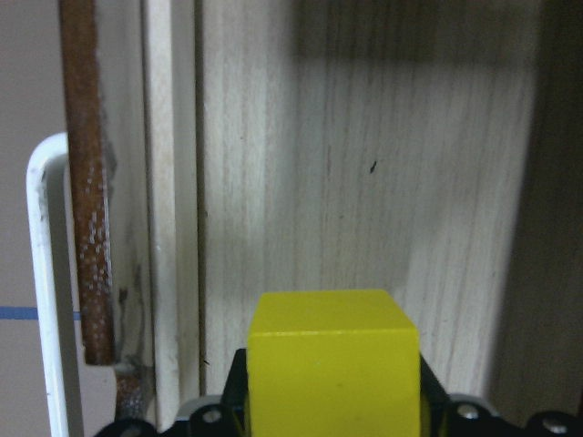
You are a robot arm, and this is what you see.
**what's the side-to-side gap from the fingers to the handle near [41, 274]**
4.1 in to the left.

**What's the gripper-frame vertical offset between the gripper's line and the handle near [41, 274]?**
1.5 in up.

